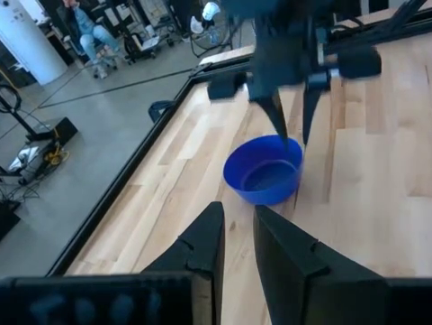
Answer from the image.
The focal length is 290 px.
fingertips to the blue mini bowl @ (264,171)	36.1 centimeters.
